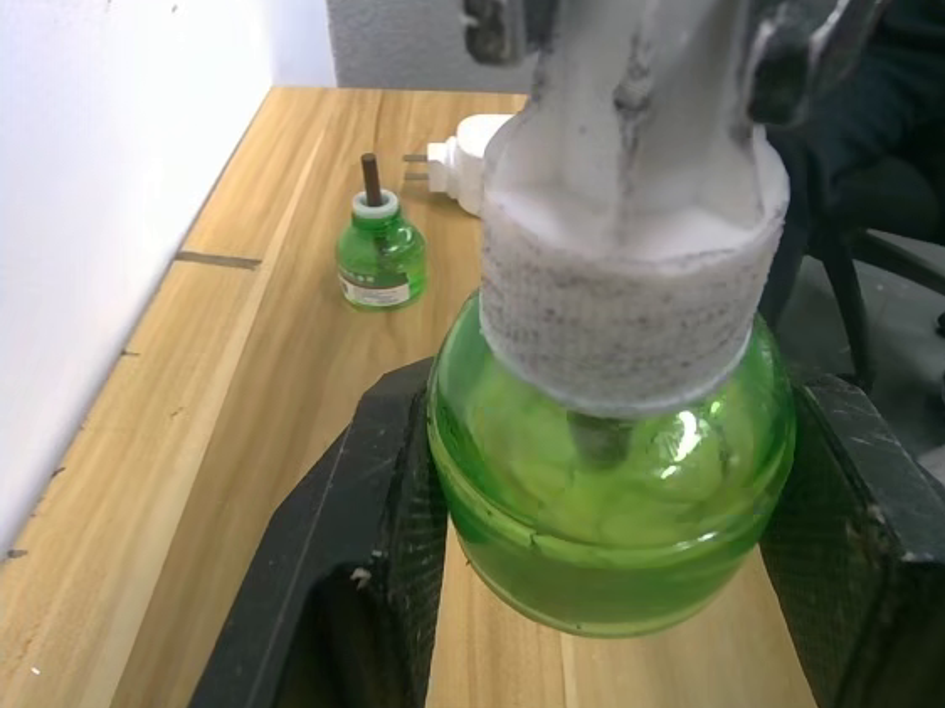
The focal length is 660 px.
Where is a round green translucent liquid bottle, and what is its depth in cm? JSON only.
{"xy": [607, 480], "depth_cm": 6.3}
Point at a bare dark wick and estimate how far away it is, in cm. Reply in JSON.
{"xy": [372, 180], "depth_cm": 28.7}
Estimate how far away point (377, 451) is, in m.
0.067
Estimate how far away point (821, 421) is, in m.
0.070
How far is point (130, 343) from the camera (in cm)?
30.0
